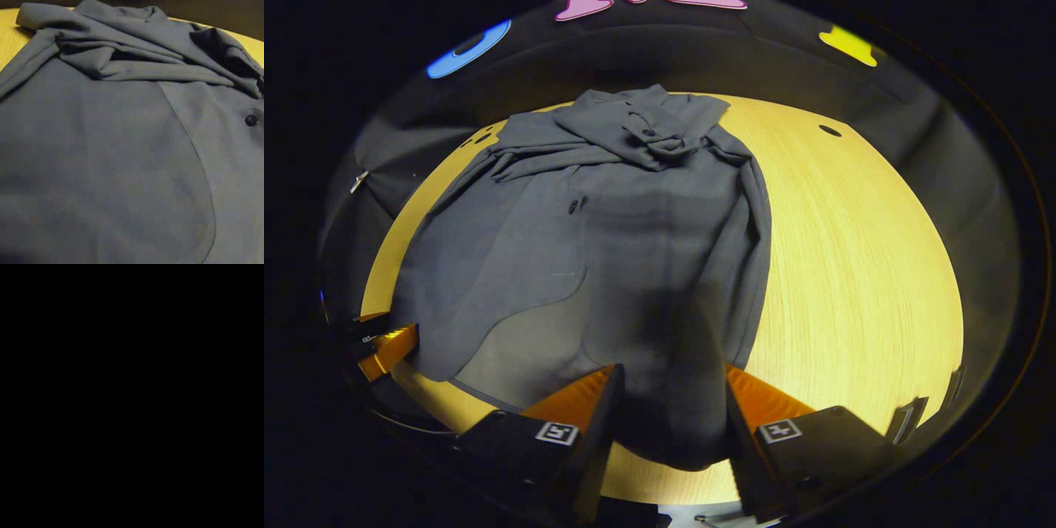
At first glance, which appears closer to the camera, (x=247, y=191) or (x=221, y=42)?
(x=247, y=191)

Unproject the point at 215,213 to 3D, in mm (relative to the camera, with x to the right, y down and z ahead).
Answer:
(67, 65, 187)

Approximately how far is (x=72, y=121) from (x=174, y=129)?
95 millimetres

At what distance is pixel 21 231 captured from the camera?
0.140 m

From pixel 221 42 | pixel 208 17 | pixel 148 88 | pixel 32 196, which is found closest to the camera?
pixel 32 196

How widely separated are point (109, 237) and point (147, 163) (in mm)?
78

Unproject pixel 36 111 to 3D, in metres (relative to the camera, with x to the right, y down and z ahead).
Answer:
(-0.087, -0.023, 0.233)

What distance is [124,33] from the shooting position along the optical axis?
0.350 meters

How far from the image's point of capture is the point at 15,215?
0.482 feet

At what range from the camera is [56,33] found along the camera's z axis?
32.0cm

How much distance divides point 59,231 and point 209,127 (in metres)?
0.190

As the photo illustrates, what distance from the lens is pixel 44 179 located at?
0.577 feet

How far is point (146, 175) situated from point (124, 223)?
50 millimetres

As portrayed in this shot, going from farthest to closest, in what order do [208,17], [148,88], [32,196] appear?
1. [208,17]
2. [148,88]
3. [32,196]

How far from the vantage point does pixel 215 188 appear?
0.680 ft

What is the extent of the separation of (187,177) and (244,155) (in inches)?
3.19

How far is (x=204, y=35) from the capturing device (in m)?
0.412

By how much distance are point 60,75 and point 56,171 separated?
152 millimetres

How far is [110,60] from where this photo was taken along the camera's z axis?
0.321 m

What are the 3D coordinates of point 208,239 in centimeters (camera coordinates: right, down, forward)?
(5.9, 8.0, 16.9)

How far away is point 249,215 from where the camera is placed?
19.4 centimetres

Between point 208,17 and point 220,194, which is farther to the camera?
point 208,17

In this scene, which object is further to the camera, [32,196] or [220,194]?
[220,194]
